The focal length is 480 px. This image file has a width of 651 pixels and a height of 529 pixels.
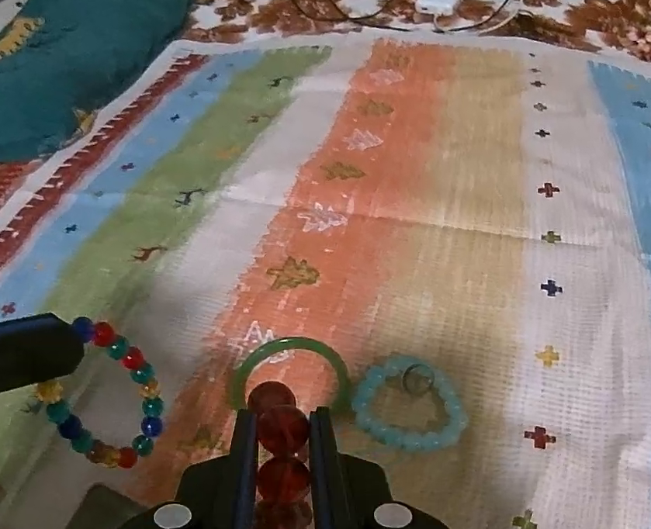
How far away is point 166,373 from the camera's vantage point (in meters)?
0.313

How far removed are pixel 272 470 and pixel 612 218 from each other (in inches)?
14.69

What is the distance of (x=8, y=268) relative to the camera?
43.6 centimetres

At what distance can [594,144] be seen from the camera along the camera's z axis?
0.439 metres

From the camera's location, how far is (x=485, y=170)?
429 millimetres

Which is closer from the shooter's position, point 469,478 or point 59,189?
point 469,478

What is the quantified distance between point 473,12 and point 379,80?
313 millimetres

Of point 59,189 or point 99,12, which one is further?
point 99,12

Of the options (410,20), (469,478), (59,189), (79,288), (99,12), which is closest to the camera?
(469,478)

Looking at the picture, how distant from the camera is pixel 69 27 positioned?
0.768 meters

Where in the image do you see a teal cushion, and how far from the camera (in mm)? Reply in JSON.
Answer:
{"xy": [60, 70], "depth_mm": 660}

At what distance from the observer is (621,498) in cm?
20.3

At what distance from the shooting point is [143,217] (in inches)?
17.79

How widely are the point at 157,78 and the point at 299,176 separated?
17.92 inches

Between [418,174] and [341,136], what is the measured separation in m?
0.111

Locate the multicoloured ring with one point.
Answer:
(106, 395)

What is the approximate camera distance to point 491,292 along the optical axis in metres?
0.325

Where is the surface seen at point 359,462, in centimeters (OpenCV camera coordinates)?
(0.8, 4.2, 9.7)

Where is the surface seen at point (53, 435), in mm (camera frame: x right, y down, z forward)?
(-189, 116, 278)
